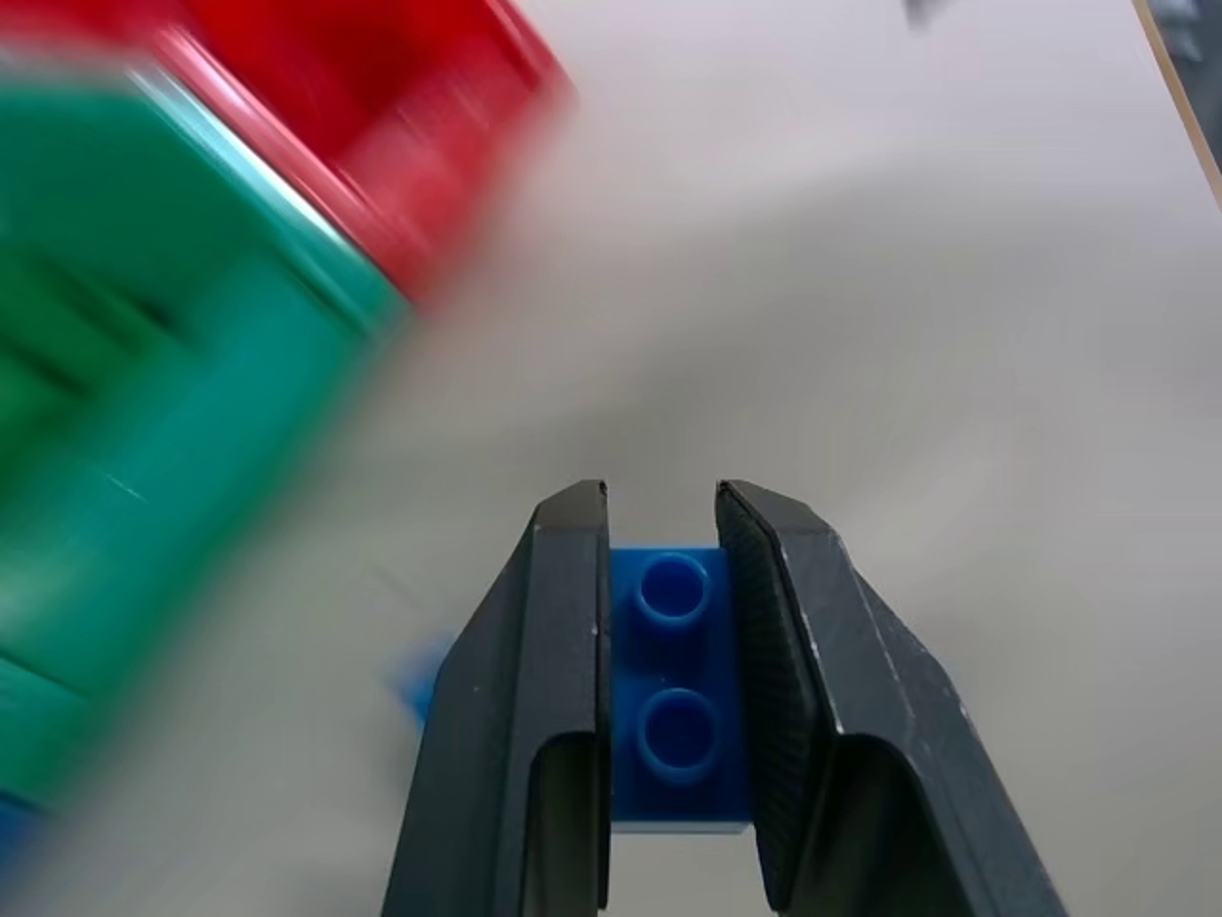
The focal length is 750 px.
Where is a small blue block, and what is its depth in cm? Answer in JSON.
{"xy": [674, 671], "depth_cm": 8.0}
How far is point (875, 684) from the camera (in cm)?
6.1
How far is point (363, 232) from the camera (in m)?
0.197
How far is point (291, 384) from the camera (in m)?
0.177
